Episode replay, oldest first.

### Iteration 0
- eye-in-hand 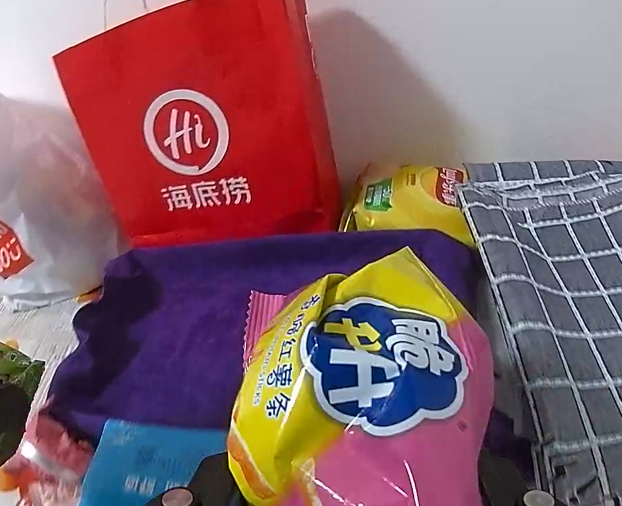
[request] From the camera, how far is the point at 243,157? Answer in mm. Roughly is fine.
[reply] 353
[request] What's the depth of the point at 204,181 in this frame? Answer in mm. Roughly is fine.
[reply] 375
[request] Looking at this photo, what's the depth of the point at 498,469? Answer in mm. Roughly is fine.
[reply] 77

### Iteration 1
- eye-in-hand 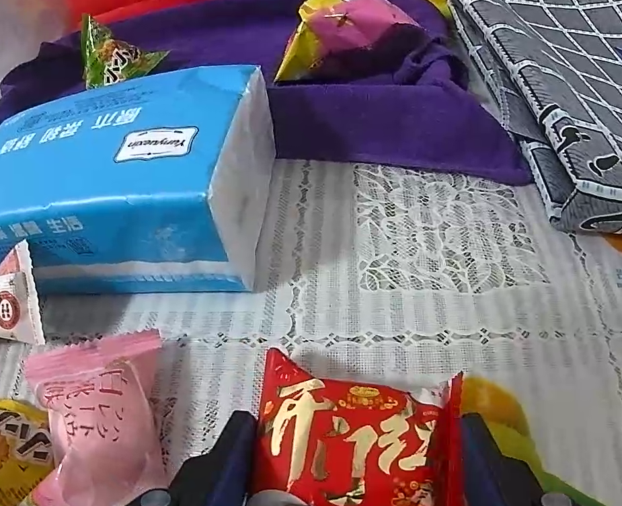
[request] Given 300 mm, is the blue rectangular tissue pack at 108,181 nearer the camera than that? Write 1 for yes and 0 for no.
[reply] 1
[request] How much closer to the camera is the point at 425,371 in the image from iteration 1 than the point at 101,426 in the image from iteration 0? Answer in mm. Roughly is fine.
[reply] 135

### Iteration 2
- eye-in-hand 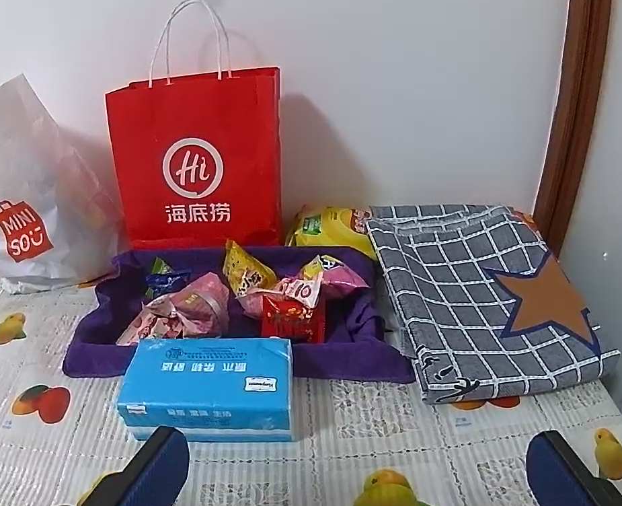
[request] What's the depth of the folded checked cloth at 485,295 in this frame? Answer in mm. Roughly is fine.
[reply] 496
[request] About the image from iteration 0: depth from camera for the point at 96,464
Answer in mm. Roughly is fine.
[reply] 209
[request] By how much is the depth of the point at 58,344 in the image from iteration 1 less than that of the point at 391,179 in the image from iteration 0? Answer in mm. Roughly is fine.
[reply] 267
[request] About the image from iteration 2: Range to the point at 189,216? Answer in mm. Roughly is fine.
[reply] 560
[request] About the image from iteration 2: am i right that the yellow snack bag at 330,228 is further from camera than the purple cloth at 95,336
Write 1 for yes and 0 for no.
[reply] 1
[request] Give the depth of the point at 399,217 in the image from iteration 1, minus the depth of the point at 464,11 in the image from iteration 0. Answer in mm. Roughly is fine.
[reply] -178
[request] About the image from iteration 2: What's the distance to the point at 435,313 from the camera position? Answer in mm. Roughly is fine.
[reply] 444
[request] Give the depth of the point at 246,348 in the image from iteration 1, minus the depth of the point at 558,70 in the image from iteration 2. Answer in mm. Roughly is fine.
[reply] -427
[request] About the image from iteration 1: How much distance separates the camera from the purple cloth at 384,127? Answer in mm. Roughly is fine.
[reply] 187
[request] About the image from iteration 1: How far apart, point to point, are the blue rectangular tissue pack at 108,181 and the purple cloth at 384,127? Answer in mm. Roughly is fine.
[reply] 123
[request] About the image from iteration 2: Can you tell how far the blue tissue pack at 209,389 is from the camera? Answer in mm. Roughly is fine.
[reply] 326
